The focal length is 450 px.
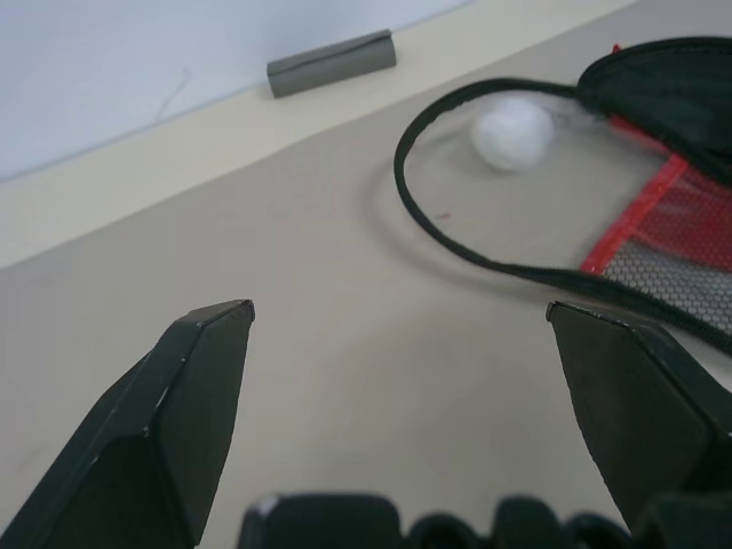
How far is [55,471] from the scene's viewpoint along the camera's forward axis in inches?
2.16

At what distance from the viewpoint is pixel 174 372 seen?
0.215ft

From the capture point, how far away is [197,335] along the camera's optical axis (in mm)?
73

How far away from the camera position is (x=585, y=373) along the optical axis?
89mm

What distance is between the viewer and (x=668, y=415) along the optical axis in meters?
0.07

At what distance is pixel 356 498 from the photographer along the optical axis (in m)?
0.05

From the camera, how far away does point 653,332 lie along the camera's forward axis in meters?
0.07

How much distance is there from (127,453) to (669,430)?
75 millimetres

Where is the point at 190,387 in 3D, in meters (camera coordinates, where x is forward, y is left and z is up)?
(0.068, 0.028, -0.018)

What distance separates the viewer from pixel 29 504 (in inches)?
2.07

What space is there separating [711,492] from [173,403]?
0.07 meters

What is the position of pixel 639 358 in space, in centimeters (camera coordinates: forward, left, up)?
(7.2, -4.2, -1.4)

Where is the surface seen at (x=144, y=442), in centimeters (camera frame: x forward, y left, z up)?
(5.8, 3.0, -2.2)

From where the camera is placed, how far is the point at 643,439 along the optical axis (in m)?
0.07

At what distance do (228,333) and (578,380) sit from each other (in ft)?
0.23

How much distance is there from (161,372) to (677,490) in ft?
0.25
